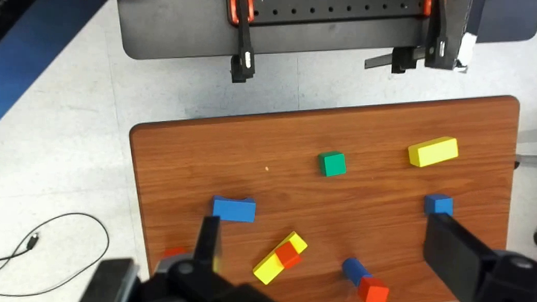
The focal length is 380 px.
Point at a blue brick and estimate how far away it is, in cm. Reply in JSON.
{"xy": [234, 209], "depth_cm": 56.1}
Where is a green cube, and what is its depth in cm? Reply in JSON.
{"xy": [330, 159], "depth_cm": 55.8}
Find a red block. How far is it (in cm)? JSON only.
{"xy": [372, 289], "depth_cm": 54.7}
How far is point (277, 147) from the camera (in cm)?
56.8
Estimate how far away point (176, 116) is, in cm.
128.0
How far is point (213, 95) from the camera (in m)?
1.273
